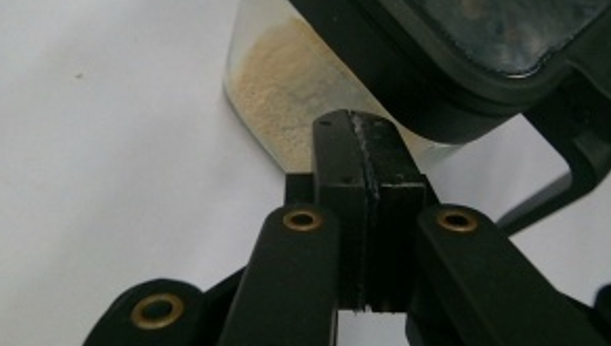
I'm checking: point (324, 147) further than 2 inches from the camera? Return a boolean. True
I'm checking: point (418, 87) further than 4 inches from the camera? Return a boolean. False
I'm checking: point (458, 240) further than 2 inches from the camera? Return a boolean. True
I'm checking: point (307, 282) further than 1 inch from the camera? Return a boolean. True
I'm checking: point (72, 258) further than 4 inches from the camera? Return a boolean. True
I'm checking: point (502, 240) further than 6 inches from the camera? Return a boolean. False
